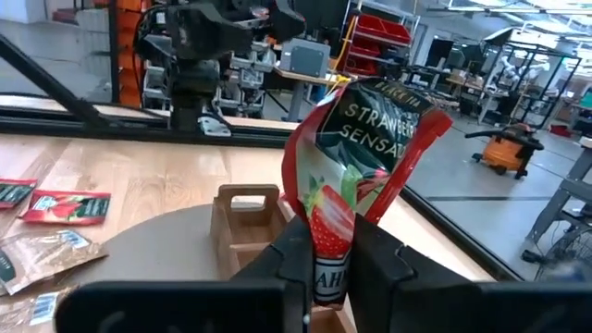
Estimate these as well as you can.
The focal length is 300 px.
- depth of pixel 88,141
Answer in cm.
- The photo places pixel 88,141 at a depth of 48 centimetres.
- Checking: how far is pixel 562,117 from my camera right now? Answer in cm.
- Pixel 562,117 is at a depth of 426 centimetres.
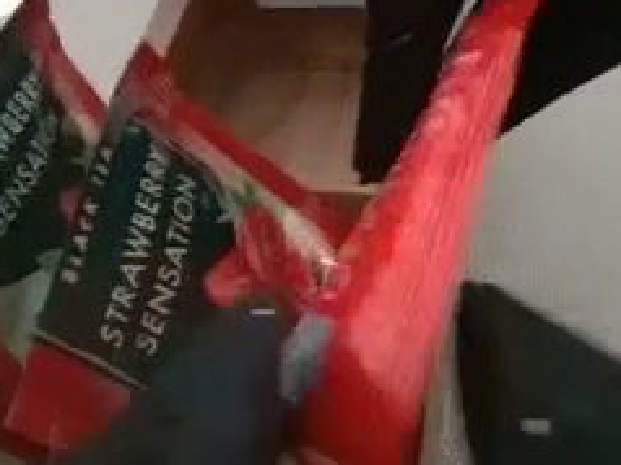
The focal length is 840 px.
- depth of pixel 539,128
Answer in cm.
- The photo places pixel 539,128 at a depth of 23 centimetres.
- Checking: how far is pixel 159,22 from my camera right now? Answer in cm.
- Pixel 159,22 is at a depth of 20 centimetres.
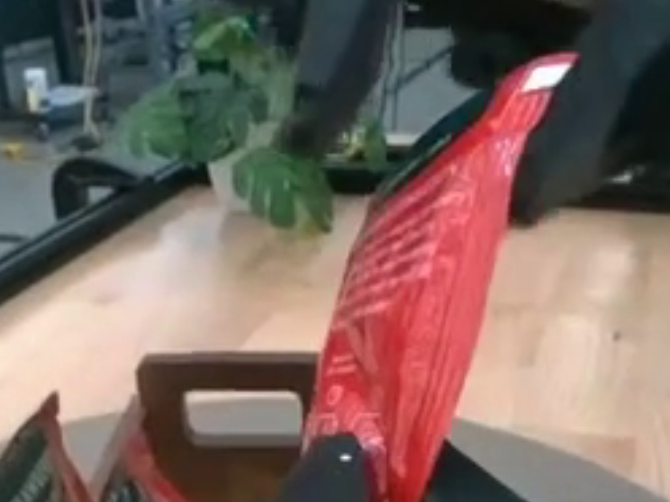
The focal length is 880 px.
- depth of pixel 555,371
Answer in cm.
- The photo places pixel 555,371 at a depth of 40 centimetres.
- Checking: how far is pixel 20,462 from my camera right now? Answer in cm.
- Pixel 20,462 is at a depth of 18 centimetres.
